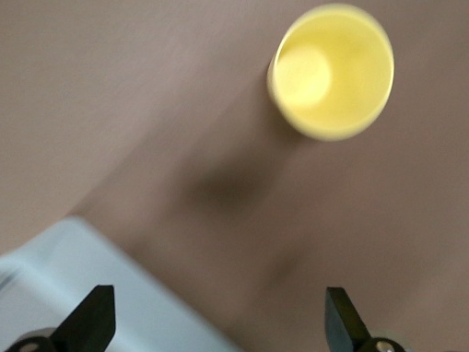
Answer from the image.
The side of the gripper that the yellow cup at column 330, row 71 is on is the right.
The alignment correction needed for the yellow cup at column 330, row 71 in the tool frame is 8.0 centimetres right and 12.1 centimetres up.
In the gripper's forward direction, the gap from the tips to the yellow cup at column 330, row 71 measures 13.7 centimetres.
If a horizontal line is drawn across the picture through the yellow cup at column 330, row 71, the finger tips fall below it.
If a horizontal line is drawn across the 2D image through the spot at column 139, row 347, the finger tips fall above it.
